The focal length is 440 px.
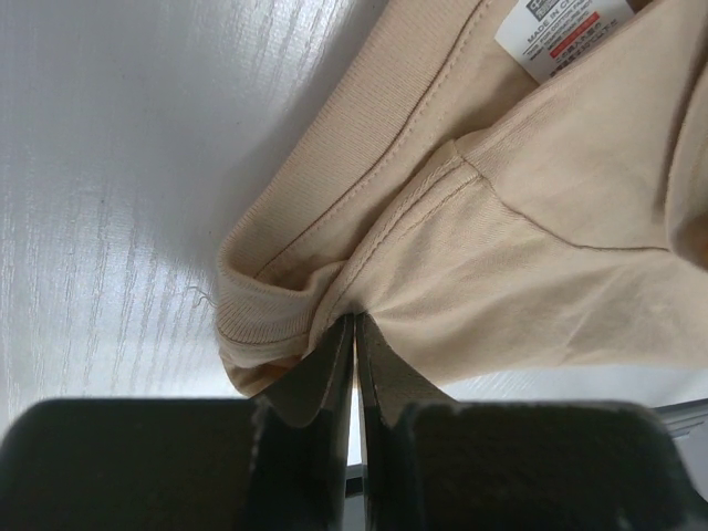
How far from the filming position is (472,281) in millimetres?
146

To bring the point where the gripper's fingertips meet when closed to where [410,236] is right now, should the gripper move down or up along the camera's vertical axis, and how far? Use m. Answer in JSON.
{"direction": "up", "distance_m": 0.027}

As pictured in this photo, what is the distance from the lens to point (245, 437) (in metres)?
0.037

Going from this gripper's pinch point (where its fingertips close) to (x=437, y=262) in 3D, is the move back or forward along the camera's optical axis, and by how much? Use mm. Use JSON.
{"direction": "back", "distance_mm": 21}

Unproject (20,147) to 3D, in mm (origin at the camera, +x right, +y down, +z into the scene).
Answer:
(-60, -23, 79)

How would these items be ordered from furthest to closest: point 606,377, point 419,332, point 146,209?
point 606,377 > point 419,332 > point 146,209

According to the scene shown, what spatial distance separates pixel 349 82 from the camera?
8.8cm

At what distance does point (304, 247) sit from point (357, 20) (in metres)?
0.052

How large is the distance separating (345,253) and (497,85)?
0.184ft

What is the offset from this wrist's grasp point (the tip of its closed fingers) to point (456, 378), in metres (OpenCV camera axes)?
(0.047, 0.029, 0.040)

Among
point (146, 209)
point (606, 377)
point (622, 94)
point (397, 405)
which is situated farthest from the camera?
point (606, 377)

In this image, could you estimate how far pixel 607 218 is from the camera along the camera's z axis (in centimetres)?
15.5

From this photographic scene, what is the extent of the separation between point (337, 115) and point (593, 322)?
17.7 centimetres

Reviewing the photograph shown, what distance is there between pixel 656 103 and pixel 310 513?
5.61 inches

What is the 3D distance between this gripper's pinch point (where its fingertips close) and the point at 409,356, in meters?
0.033

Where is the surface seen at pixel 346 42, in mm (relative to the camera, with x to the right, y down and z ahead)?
(-1, -45, 84)

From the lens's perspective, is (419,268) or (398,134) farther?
(419,268)

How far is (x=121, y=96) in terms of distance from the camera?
78mm

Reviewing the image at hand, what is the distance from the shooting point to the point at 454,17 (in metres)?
0.088

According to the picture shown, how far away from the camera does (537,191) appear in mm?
130

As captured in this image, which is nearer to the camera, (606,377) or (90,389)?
(90,389)

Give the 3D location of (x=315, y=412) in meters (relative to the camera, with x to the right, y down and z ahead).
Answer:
(-0.006, 0.022, 0.069)

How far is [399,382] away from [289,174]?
51mm

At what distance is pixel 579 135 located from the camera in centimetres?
12.2

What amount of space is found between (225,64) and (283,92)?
0.039 feet

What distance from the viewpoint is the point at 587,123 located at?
0.120 meters
